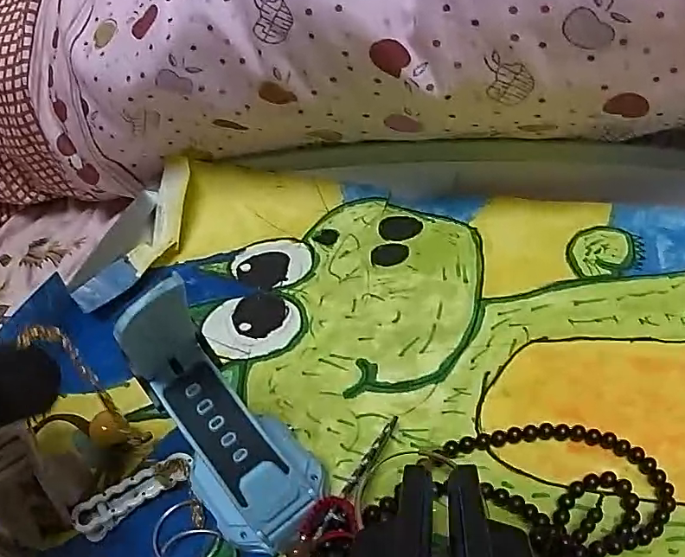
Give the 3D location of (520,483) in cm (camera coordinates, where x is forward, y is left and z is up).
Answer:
(16.1, -5.8, -6.8)

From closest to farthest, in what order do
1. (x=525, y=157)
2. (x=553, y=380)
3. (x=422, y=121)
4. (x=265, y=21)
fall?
(x=553, y=380)
(x=265, y=21)
(x=422, y=121)
(x=525, y=157)

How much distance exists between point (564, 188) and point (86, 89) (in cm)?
27.7

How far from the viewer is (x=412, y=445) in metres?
0.184

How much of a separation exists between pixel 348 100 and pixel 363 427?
14.7 cm

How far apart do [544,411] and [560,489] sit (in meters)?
0.034

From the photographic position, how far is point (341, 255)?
0.279 meters

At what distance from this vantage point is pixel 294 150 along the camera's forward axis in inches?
12.15

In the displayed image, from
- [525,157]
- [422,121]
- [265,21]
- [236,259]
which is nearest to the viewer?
[265,21]

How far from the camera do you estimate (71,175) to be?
0.340 m

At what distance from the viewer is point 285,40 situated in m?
0.221

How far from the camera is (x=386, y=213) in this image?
29.7 cm

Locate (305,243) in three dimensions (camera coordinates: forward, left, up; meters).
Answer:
(0.293, 0.020, 0.019)

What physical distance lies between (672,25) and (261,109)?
0.624ft

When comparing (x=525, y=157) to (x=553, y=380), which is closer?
(x=553, y=380)

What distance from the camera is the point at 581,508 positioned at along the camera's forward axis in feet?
0.481

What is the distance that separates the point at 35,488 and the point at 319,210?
0.209m

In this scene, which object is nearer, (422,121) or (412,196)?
(422,121)

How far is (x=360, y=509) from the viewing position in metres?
0.165

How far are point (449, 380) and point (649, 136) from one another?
0.578 feet

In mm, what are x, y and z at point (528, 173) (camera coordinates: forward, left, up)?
(274, -99, 59)

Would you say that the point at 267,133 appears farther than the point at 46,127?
No

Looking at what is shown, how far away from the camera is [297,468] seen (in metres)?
0.159
